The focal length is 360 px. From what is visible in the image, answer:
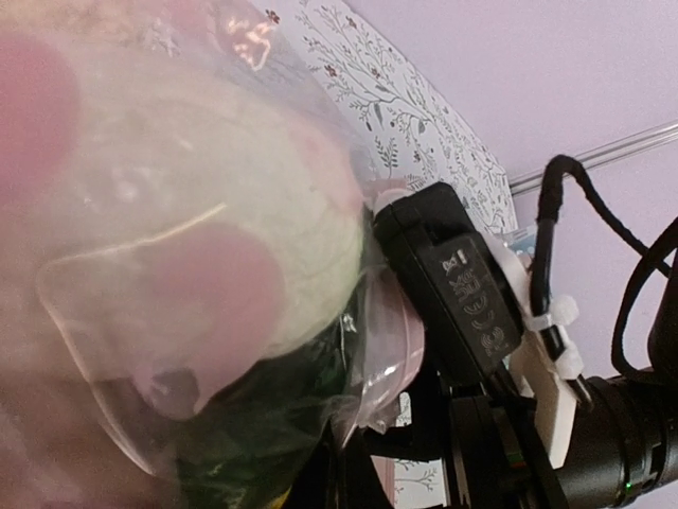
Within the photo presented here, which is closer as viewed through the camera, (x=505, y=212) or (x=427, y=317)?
(x=427, y=317)

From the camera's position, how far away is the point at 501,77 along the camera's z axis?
1.589 ft

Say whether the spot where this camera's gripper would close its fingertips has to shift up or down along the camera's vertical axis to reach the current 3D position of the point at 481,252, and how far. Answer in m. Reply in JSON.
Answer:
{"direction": "up", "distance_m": 0.052}

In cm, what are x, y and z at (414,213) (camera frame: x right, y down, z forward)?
(2.0, -0.9, 8.9)

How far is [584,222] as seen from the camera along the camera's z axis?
0.626 m

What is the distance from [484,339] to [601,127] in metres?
0.721

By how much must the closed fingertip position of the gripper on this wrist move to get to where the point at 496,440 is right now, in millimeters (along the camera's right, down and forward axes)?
(52, 10, 7)

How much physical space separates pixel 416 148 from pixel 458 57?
0.199 metres

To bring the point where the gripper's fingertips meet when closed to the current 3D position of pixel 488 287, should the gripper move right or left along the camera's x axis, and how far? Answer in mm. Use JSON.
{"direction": "right", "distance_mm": 38}

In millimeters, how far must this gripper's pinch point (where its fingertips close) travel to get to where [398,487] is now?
194

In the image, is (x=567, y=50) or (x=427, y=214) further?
(x=567, y=50)

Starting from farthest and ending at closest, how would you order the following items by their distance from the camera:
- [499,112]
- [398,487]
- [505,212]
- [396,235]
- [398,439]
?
1. [505,212]
2. [499,112]
3. [398,487]
4. [398,439]
5. [396,235]

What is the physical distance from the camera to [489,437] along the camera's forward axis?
10.1 cm

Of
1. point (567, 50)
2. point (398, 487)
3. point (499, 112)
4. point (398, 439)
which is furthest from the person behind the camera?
point (499, 112)

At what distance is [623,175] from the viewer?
57.9 centimetres

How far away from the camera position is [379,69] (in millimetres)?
385

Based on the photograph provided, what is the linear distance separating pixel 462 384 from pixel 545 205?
0.055 m

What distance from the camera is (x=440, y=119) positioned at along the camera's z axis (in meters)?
0.486

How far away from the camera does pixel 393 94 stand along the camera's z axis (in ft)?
1.281

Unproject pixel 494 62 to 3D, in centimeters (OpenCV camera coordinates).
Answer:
(23.8, -28.0, 45.8)

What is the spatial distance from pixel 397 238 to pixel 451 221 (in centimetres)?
1.5

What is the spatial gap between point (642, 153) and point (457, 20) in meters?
0.517

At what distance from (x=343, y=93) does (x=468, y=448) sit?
0.298 metres

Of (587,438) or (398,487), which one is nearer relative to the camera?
(587,438)

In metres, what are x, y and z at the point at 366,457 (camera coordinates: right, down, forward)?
(0.007, 0.047, 0.072)

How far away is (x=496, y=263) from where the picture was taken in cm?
8.5

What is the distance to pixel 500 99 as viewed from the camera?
528 mm
